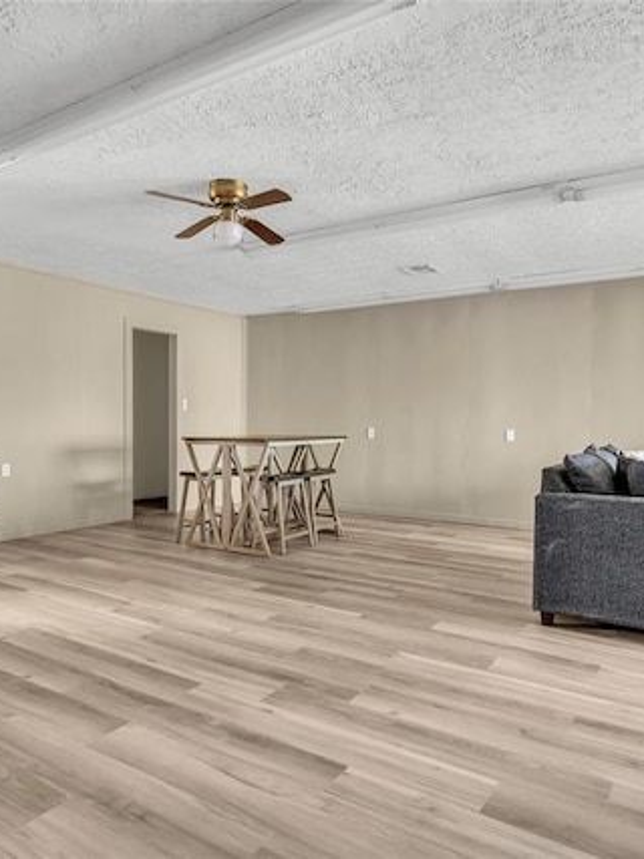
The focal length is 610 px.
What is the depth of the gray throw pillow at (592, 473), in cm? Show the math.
Edge pixels: (563, 472), (616, 472)
Actual span ≈ 28.0 cm
Apparent span = 616 − 563 = 53 px
Depth = focal length × actual span / apparent span = 610 × 28.0 / 53 = 322.3 cm
